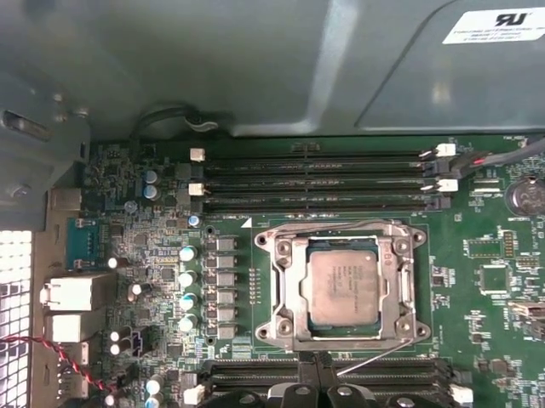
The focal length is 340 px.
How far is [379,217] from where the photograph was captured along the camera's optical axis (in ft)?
0.67

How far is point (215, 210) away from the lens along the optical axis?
207mm

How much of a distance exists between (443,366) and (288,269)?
4.03 inches

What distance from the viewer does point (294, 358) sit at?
198 millimetres

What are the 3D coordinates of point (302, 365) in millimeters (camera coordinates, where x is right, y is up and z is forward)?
(12, -62, 132)

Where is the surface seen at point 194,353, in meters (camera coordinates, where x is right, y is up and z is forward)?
(-0.047, -0.088, 0.202)

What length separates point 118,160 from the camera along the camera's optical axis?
0.21m

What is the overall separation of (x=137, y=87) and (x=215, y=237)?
3.78 inches

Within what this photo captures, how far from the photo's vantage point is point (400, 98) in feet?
0.52

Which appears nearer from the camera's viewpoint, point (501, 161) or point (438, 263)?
point (501, 161)

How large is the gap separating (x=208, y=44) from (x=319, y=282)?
137 millimetres

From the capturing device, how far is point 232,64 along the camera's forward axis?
0.429ft

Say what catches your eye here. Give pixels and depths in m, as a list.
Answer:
- cpu cover [289, 288]: 0.197 m

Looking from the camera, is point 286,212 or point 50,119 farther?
point 286,212

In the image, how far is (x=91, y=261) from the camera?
20.5 centimetres

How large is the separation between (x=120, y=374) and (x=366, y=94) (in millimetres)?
198

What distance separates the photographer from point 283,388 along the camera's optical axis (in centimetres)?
10.7

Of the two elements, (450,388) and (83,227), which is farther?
(83,227)
